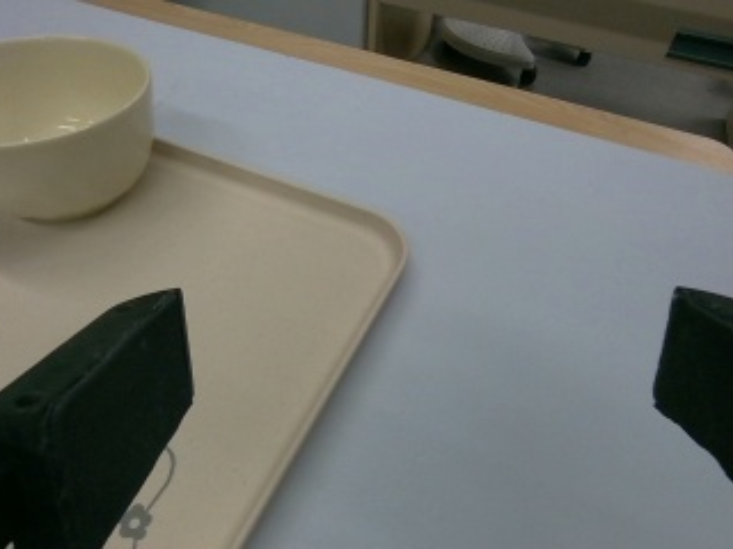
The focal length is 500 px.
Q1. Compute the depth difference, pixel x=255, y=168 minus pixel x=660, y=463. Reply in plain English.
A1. My estimate is 0.125 m.

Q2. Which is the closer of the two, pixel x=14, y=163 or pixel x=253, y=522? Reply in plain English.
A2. Pixel x=253, y=522 sits closer.

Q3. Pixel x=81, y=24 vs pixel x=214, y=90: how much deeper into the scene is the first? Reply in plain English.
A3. 0.073 m more distance.

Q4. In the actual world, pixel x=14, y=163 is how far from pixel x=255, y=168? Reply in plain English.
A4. Somewhere around 0.136 m.

